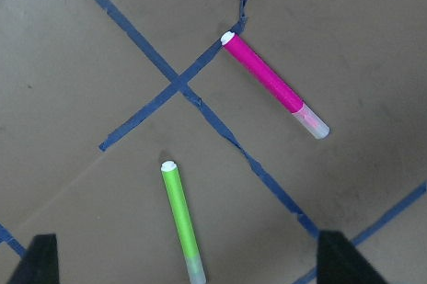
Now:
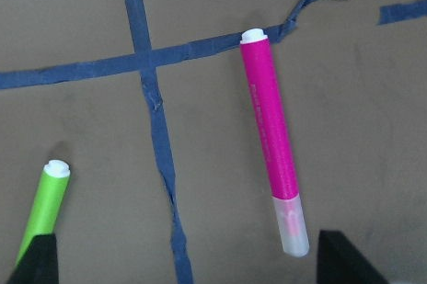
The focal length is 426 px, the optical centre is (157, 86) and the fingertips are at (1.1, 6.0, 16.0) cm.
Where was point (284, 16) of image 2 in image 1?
[237, 16]
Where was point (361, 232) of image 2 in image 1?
[354, 103]
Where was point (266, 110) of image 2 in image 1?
[258, 70]
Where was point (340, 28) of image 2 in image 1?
[271, 4]
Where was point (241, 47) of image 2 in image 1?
[224, 46]
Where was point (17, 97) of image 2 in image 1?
[125, 141]
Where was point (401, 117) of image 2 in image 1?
[335, 28]
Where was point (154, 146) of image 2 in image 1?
[211, 125]
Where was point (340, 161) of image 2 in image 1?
[317, 72]
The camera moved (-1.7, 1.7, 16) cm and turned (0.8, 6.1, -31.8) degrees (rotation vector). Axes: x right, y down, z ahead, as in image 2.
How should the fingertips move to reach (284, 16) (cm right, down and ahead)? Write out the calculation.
Match in image 1: (237, 16)
Lens distortion: small
With the camera's turn undone = (237, 16) rotated by (-0.8, -6.1, 31.8) degrees = (216, 62)
Parallax in x = 216 - 284 = -68 px
Pixels from centre = 216 - 157 = 59 px
Depth = (focal length * move right - pixels from centre * move ahead) / parallax = (426 * (-1.7) - 59 * 16) / (-68) = (-724.2 - 944) / (-68) = -1668.2 / (-68) = 24.5 cm
Right of the camera = (x - centre x) * depth / focal length = (284 - 157) * 24.5 / 426 = 7.3 cm
Down from the camera = (y - centre y) * depth / focal length = (16 - 86) * 24.5 / 426 = -4.0 cm
From the fingertips = (right, down, depth) - fingertips = (7.3, -4.0, 24.5) - (1.1, 6.0, 16.0) = (6.2, -10.0, 8.5) cm
If I closed now, would that point be between the fingertips? no
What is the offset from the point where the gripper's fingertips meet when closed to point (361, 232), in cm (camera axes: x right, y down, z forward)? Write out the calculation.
Match in image 1: (354, 103)
Lens distortion: small
With the camera's turn undone = (354, 103) rotated by (-0.8, -6.1, 31.8) degrees = (266, 194)
Parallax in x = 266 - 361 = -95 px
Pixels from centre = 266 - 157 = 109 px
Depth = (focal length * move right - pixels from centre * move ahead) / parallax = (426 * (-1.7) - 109 * 16) / (-95) = (-724.2 - 1744) / (-95) = -2468.2 / (-95) = 26.0 cm
Right of the camera = (x - centre x) * depth / focal length = (361 - 157) * 26.0 / 426 = 12.5 cm
Down from the camera = (y - centre y) * depth / focal length = (232 - 86) * 26.0 / 426 = 8.9 cm
From the fingertips = (right, down, depth) - fingertips = (12.5, 8.9, 26.0) - (1.1, 6.0, 16.0) = (11.4, 2.9, 10.0) cm
If I closed now, would that point be between the fingertips? no
